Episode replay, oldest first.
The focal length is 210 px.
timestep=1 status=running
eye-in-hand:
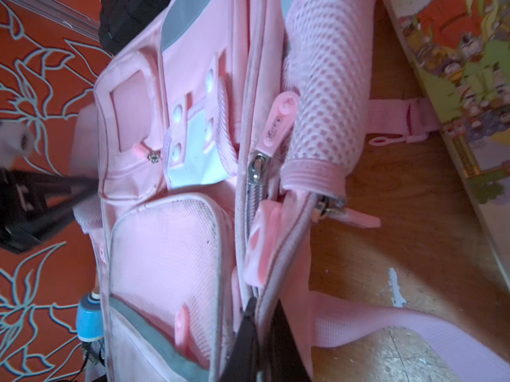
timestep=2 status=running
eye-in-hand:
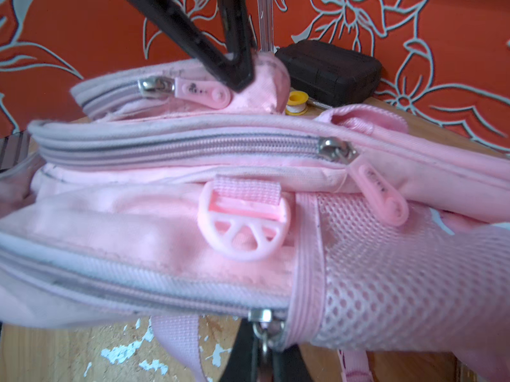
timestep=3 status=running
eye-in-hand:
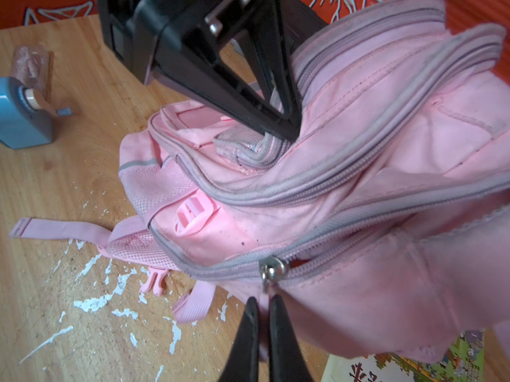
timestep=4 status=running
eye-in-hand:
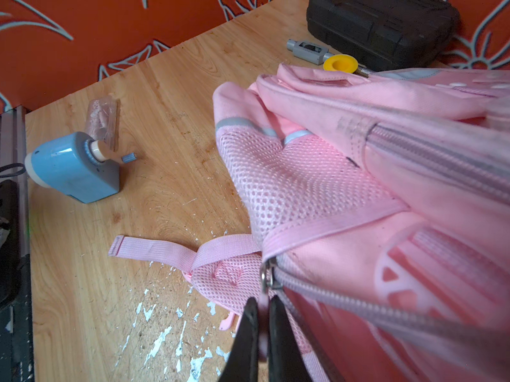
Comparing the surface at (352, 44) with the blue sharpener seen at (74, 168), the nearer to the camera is the blue sharpener seen at (74, 168).
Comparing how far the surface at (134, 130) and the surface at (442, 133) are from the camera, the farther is the surface at (134, 130).
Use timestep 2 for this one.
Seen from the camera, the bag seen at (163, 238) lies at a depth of 3 inches.
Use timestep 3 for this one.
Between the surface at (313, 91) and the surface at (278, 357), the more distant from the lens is the surface at (313, 91).
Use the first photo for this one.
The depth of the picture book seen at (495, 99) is 4 inches.
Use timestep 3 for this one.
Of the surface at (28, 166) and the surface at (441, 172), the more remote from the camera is the surface at (28, 166).
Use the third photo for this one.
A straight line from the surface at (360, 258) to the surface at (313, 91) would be 3 inches long.
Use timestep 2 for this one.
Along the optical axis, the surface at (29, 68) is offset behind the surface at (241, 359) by 17 inches.
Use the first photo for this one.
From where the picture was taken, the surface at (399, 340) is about 6 inches away.
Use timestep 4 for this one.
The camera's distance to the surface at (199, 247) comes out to 11 inches.
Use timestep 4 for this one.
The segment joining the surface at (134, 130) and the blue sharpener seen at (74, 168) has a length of 6 inches.
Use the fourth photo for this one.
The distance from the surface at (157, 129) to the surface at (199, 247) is 9 inches.
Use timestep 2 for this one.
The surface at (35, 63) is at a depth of 20 inches.
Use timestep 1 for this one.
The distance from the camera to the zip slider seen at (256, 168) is 4 inches.
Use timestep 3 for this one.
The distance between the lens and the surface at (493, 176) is 3 inches.
